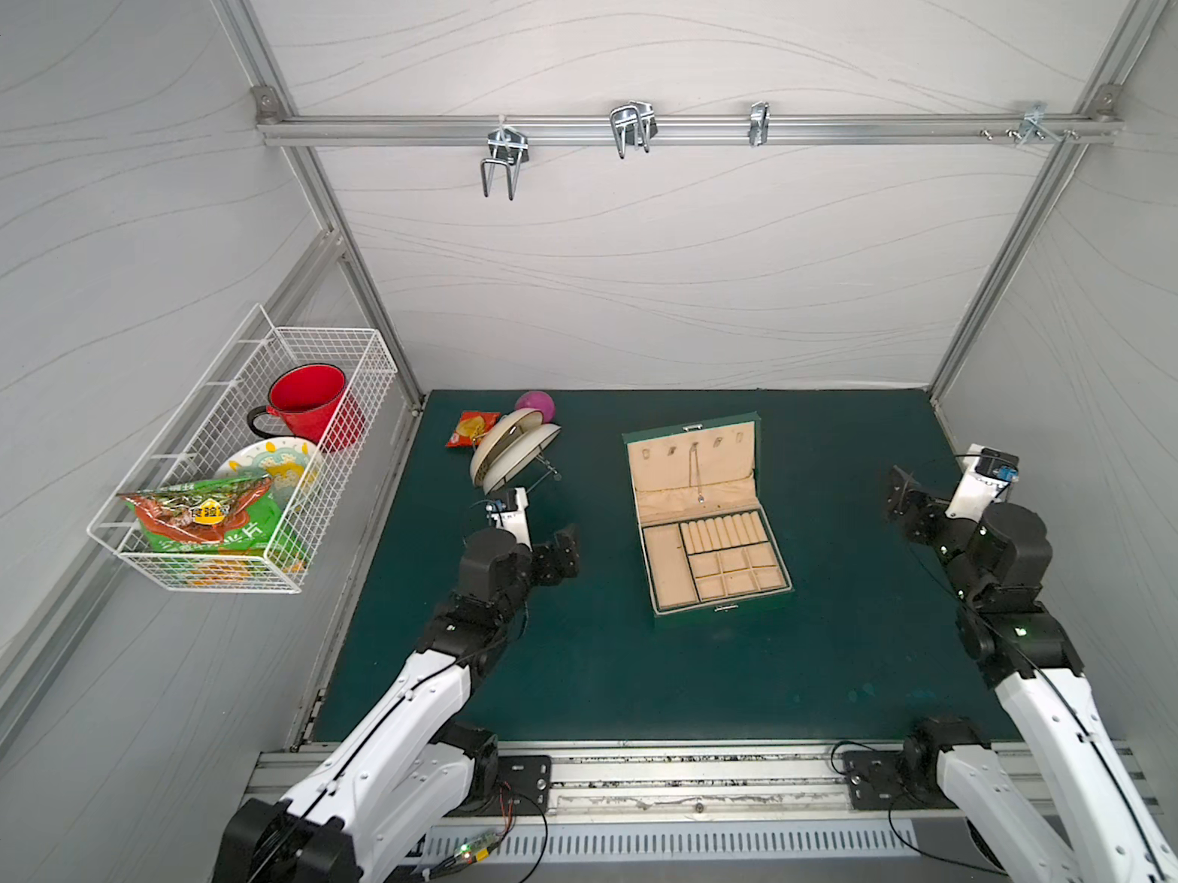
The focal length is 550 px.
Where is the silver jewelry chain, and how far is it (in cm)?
(701, 501), 96.5 cm
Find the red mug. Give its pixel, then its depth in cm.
(314, 403), 66.6 cm
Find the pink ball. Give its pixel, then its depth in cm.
(539, 400), 114.5 cm
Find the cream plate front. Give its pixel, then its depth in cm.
(538, 442), 91.4 cm
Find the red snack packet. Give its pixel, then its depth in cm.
(471, 427), 114.8 cm
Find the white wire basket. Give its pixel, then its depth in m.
(312, 398), 0.673 m
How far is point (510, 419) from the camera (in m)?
0.930
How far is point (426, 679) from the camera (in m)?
0.541
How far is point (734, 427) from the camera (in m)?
0.907
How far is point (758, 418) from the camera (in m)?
0.914
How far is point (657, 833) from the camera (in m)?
0.721
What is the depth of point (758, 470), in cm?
95.7
